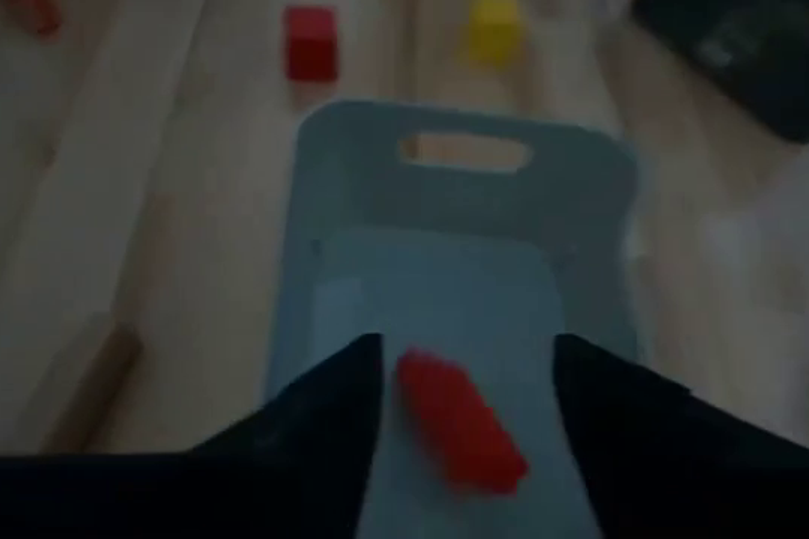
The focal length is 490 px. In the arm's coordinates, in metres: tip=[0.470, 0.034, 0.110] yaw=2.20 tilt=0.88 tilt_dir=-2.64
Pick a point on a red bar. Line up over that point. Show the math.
Red bar: at (459, 421)
Where the gripper would land: (408, 444)
Error right in the picture ≈ 0.016 m
Error up in the picture ≈ 0.005 m
Picture right, in the arm's axes = (cos(yaw), sin(yaw)) = (cos(2.20), sin(2.20)) = (-0.589, 0.808)
Picture up, in the arm's axes = (-sin(yaw), cos(yaw)) = (-0.808, -0.589)
Move = error right × picture right + error up × picture up = 0.016 × (-0.589, 0.808) + 0.005 × (-0.808, -0.589) = (-0.013, 0.010) m
Target = tip + move = (0.470, 0.034) + (-0.013, 0.010) = (0.457, 0.044) m
Distance to move = √((-0.013)² + 0.010²) = 0.016 m
Lined up to begin with (within 0.02 m)? 0.016 < 0.02, so yes
